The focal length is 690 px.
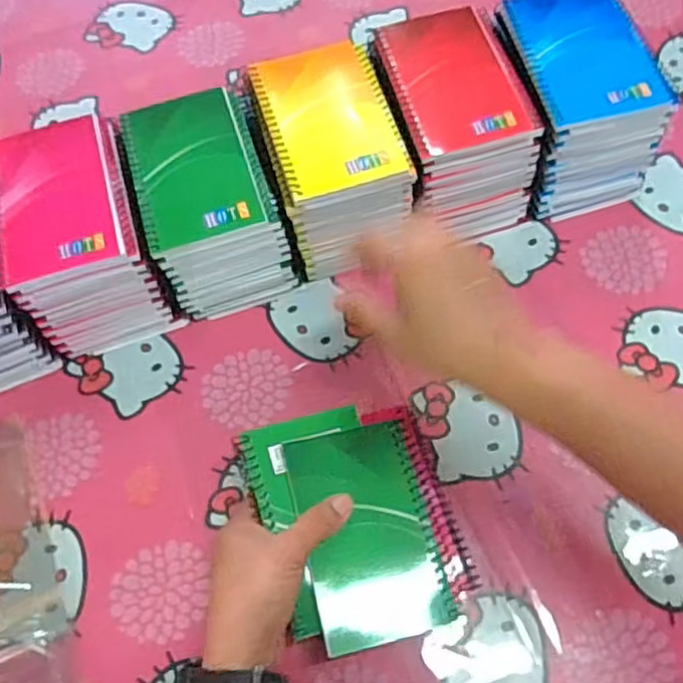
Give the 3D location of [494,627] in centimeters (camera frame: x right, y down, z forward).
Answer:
(9.8, 18.4, 44.1)

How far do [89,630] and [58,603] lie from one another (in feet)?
0.094

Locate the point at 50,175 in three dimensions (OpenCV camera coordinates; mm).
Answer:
(-209, -120, 495)

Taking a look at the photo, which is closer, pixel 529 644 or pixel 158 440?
pixel 529 644

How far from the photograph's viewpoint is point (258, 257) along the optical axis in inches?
19.88

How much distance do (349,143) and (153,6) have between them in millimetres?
379

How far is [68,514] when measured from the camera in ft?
1.594

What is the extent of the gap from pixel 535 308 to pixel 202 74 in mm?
391

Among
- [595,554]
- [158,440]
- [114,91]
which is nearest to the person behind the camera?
[595,554]

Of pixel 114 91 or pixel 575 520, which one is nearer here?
pixel 575 520

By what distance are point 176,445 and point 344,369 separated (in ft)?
0.449

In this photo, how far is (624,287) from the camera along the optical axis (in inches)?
21.46

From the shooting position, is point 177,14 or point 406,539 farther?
point 177,14

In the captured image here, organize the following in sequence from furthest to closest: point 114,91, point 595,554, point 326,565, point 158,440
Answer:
point 114,91 → point 158,440 → point 595,554 → point 326,565

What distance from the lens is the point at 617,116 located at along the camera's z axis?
0.480 m

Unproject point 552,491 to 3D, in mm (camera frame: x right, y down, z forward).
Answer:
(147, 104, 477)

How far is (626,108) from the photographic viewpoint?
477mm

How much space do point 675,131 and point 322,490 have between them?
0.454 meters

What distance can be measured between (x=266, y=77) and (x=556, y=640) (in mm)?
431

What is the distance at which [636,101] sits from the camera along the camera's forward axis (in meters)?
0.476

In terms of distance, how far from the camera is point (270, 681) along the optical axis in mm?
374

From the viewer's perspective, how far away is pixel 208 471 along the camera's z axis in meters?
0.495

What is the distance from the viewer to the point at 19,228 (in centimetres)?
46.5
